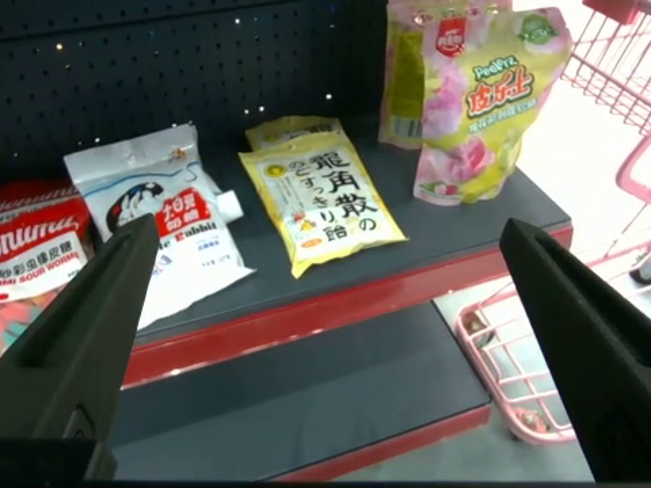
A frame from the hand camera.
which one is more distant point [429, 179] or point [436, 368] point [436, 368]
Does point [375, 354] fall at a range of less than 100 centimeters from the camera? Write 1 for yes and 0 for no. 1
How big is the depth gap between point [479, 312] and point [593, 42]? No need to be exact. 39 centimeters
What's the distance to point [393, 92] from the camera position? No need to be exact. 55 centimeters
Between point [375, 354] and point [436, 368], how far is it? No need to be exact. 11 centimeters
